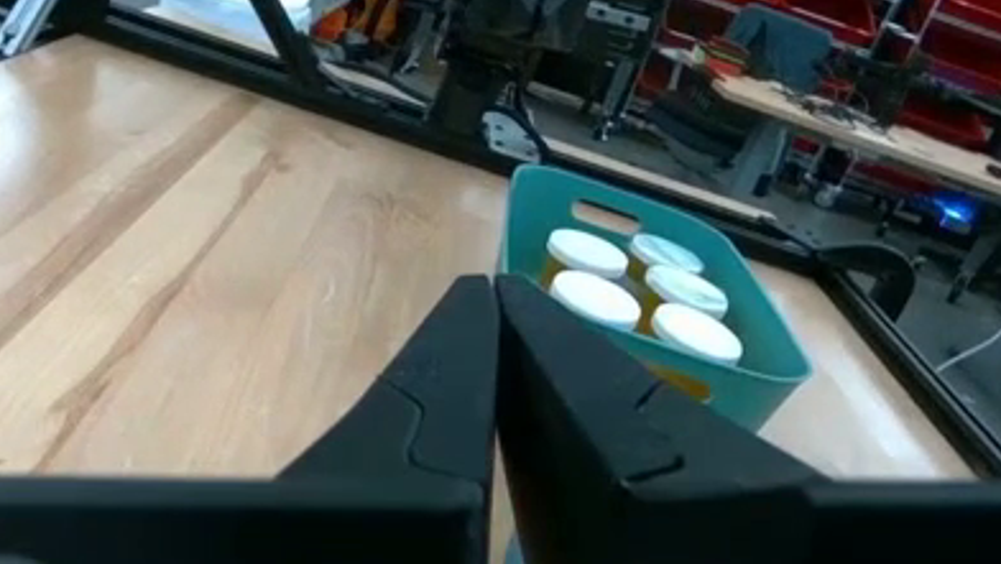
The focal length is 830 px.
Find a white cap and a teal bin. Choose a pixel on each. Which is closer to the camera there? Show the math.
White cap: at (611, 299), depth ≈ 40.8 cm
Teal bin: at (746, 389), depth ≈ 35.9 cm
Comparison: 35.9 < 40.8
Closer: teal bin
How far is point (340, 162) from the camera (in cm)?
66.4
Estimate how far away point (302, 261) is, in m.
0.492
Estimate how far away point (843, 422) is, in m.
0.519
